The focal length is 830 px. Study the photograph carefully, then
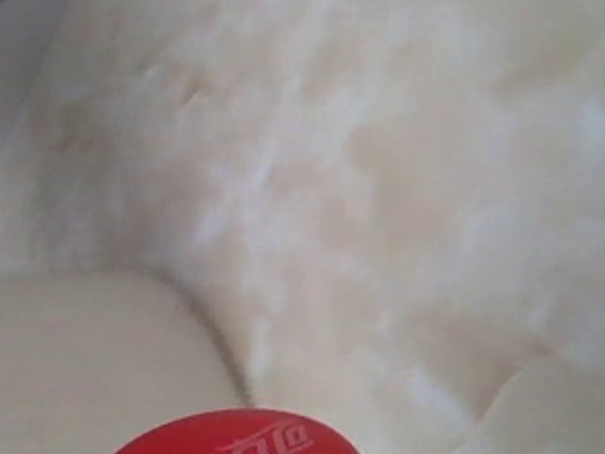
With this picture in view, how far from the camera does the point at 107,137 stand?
40.2cm

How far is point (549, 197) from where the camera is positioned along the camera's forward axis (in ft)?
0.620

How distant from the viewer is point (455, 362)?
0.710 feet

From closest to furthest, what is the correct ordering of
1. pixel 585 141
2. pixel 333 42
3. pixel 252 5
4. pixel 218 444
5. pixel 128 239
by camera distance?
pixel 218 444
pixel 585 141
pixel 333 42
pixel 252 5
pixel 128 239

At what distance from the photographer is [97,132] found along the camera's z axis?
412 mm

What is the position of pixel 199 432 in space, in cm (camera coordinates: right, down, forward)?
(-1.1, 2.3, 9.0)

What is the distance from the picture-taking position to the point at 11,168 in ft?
1.817

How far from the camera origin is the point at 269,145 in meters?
0.281

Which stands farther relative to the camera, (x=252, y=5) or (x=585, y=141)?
(x=252, y=5)

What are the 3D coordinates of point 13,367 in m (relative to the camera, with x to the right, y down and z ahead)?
(-0.098, 0.048, 0.272)

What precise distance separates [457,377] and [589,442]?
0.131 feet

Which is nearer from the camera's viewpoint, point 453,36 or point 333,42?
point 453,36

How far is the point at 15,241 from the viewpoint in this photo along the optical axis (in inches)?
21.97

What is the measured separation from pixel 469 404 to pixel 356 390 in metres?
0.047

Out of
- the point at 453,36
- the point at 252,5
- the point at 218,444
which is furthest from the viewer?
the point at 252,5

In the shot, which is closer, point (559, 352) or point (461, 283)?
point (559, 352)

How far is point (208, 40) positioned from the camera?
0.312m

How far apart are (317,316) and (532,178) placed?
0.318 feet

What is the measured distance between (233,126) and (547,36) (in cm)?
13.9

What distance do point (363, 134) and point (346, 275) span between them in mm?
43

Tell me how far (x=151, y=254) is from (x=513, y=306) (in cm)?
20.7

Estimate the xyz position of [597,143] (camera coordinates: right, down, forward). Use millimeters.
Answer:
(61, -17, 178)

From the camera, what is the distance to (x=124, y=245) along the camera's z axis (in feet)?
1.293
